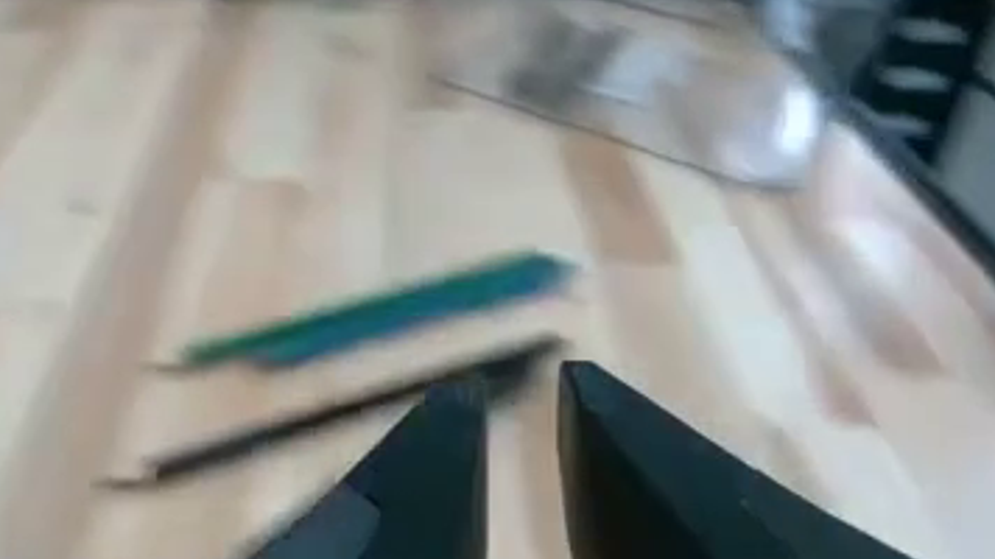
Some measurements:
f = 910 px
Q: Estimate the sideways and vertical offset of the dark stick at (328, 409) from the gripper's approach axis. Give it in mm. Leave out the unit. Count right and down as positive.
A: [-49, 112]
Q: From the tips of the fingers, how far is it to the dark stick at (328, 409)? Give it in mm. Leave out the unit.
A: 228
